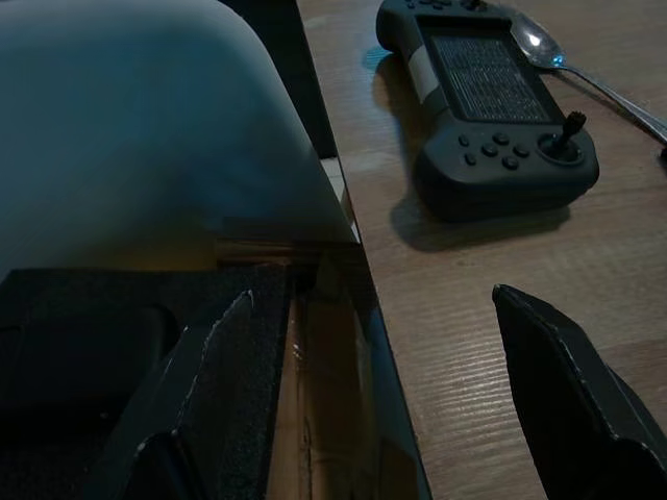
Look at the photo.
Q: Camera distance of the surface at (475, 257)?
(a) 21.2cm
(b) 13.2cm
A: (a) 21.2cm
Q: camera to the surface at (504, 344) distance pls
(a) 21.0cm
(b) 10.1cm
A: (b) 10.1cm
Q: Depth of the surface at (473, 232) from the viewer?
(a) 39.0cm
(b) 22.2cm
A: (b) 22.2cm
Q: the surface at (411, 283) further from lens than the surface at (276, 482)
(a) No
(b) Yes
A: (a) No
